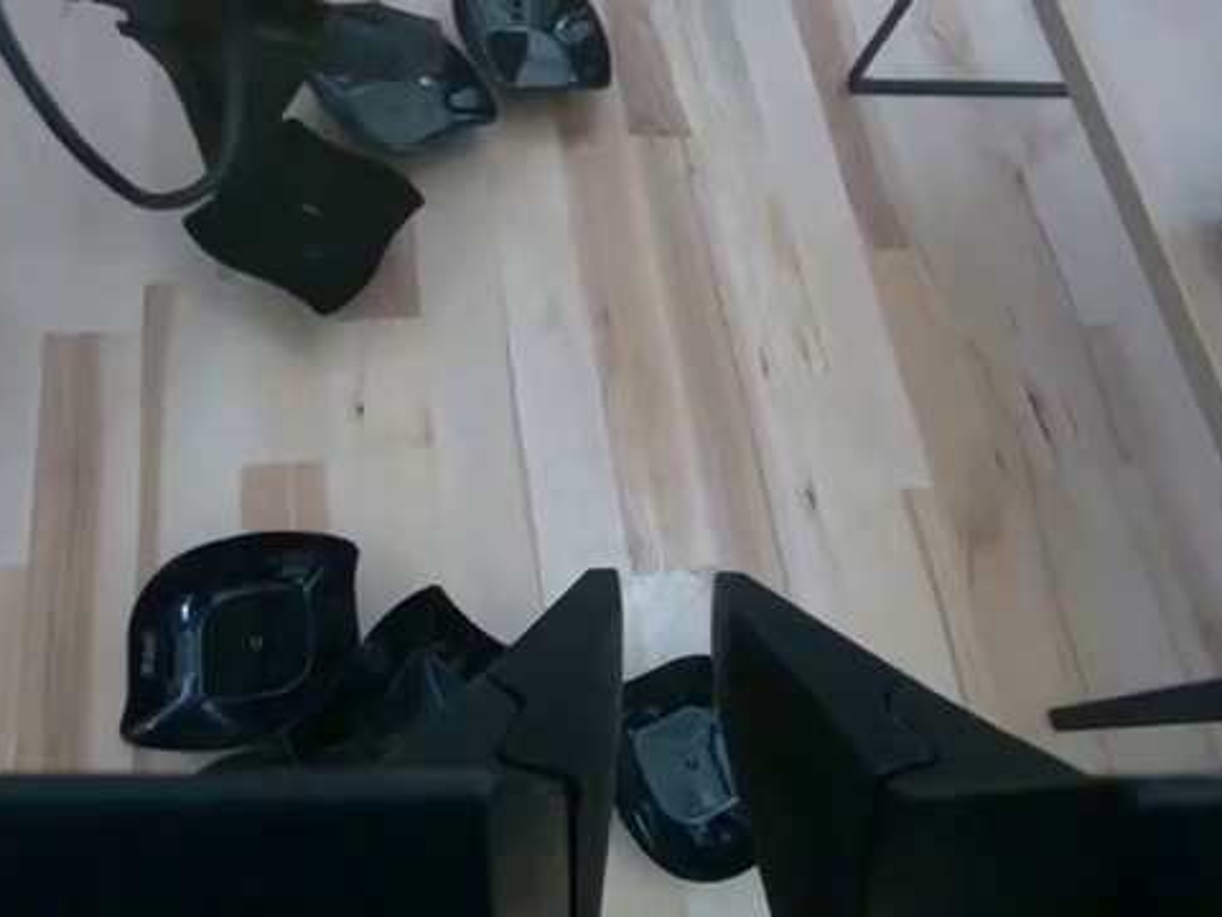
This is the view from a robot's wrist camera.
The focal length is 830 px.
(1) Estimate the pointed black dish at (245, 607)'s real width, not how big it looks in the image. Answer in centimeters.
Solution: 8.7
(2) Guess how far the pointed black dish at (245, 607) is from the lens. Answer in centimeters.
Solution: 34.2
